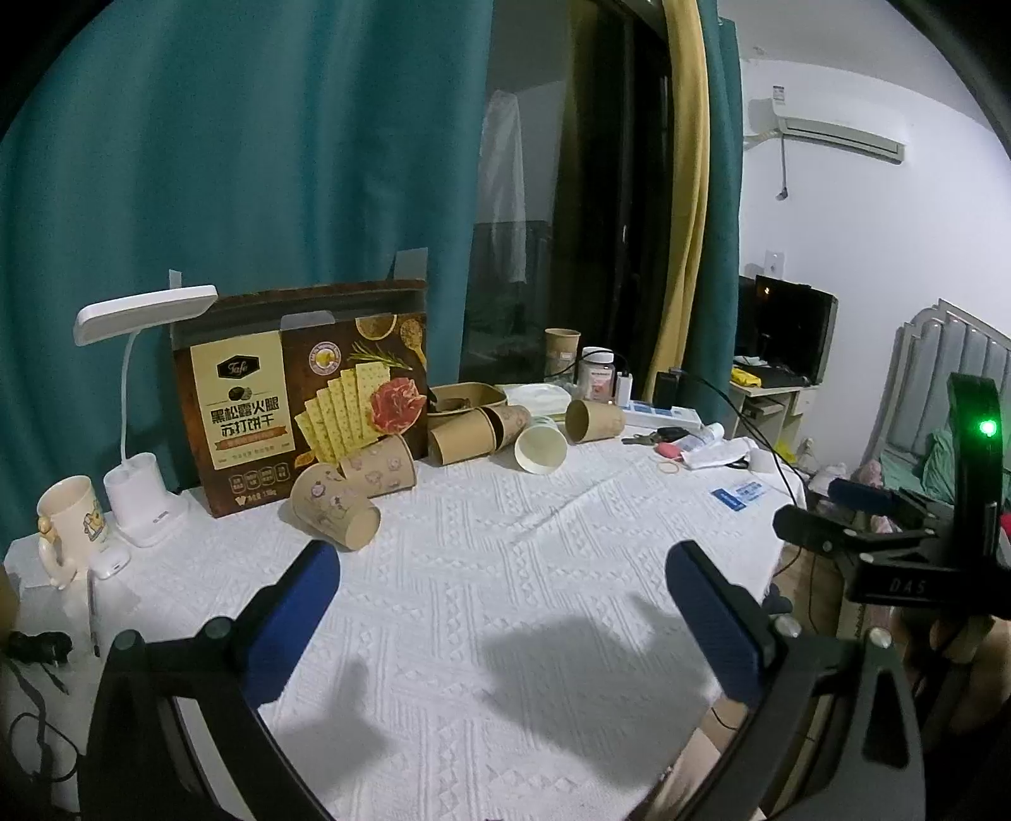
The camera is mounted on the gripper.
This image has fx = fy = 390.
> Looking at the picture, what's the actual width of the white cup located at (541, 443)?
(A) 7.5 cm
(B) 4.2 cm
A
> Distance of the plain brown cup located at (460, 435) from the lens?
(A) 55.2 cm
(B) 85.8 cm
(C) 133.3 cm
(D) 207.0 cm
A
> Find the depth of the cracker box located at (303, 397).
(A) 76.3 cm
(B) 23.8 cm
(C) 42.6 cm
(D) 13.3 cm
C
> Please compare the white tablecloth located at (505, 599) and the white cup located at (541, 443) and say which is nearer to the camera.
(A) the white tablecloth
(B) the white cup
A
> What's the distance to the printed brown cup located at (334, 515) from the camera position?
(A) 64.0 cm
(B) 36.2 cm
B
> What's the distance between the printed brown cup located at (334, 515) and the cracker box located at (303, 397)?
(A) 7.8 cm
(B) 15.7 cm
B
